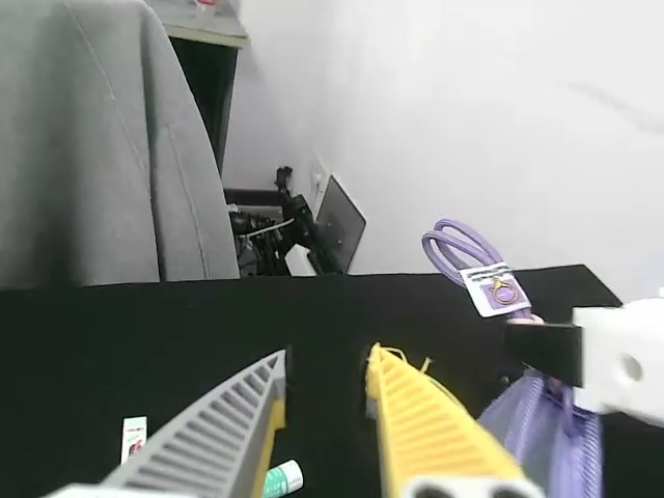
The depth at point <192, 336> is 42.8 cm.
The z-distance from the camera to point <573, 411> is 19.0 cm.
Looking at the pouch at <540, 437> and point <407, 455>, the one further back is the pouch at <540, 437>.
When point <610, 300> and point <353, 480> are compared by distance to the camera, the closer is point <353, 480>.
Between point <162, 404> and point <169, 266>, the one more in the foreground is point <162, 404>.
